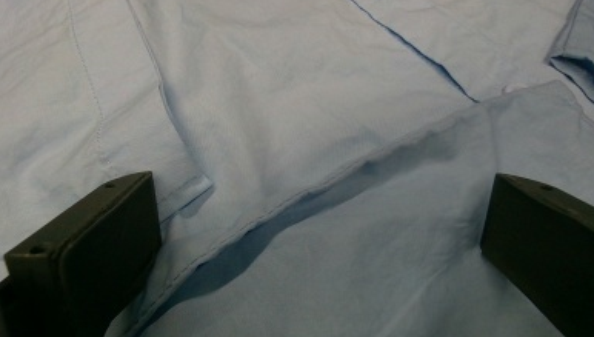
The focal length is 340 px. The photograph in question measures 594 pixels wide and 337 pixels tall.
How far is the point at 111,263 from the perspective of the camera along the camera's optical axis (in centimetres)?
6.6

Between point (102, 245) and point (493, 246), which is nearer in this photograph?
point (102, 245)

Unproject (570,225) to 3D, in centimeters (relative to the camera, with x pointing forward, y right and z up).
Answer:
(6.6, 5.3, -1.1)

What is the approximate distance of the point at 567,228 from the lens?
6.6cm

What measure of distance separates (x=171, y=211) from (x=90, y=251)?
3.2cm

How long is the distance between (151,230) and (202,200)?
1.7cm

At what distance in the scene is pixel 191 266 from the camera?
0.083 metres

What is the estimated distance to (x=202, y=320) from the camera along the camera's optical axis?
8.0cm

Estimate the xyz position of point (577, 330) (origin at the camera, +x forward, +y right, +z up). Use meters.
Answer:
(0.065, 0.054, -0.031)

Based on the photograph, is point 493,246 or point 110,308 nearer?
point 110,308

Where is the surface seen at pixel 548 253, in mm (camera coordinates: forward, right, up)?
(71, 53, -18)

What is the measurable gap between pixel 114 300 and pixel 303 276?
4.3 centimetres

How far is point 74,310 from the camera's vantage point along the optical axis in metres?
0.056

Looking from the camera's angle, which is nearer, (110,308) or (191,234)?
(110,308)

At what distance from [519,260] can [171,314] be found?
3.32 inches

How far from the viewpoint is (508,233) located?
8.2 cm

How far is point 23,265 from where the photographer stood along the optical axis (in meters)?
0.052

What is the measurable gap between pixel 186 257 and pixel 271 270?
2.2 centimetres

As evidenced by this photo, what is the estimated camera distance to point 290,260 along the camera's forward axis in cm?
8.8

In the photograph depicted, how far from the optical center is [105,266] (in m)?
0.065
